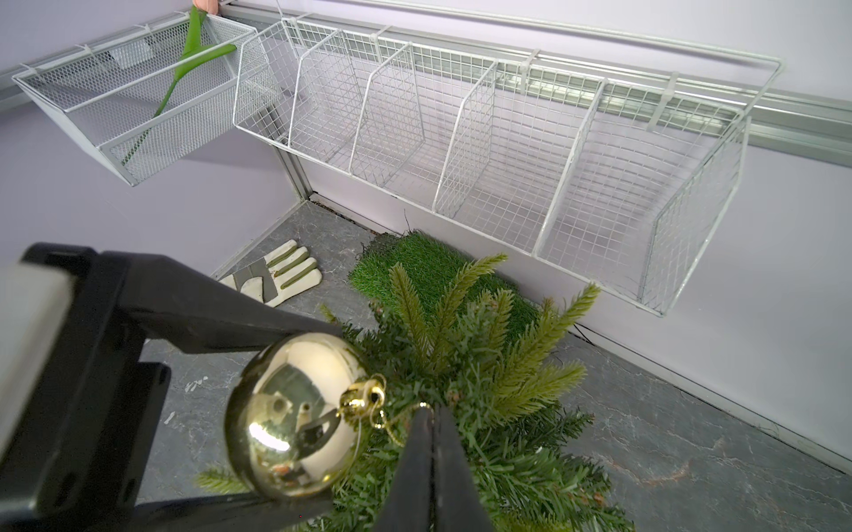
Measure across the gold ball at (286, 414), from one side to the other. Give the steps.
Actual size ≈ 4.3 cm
Edge pixels: (226, 410), (351, 419)
Size in pixels = √((351 - 226)² + (419 - 410)²) = 125 px
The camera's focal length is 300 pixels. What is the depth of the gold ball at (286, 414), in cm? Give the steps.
Depth = focal length × actual size / size in pixels = 300 × 4.3 / 125 = 10.3 cm
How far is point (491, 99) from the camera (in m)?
0.356
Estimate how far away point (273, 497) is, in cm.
10.1
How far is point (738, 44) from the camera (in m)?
0.229
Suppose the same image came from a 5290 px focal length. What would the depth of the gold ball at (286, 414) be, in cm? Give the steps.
Depth = focal length × actual size / size in pixels = 5290 × 4.3 / 125 = 182.0 cm
